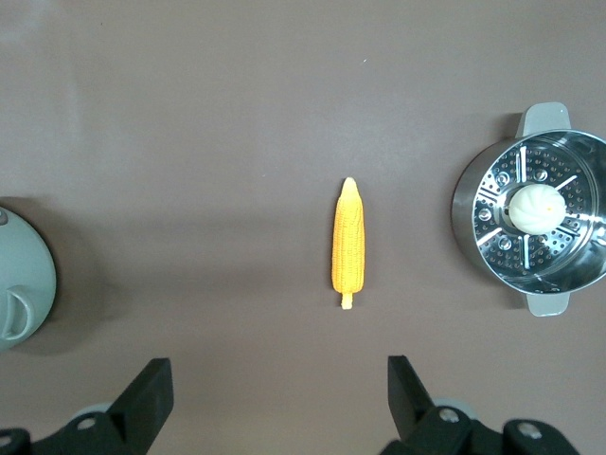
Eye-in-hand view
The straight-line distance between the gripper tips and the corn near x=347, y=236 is 41cm.
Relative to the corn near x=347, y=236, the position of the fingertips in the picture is lower.
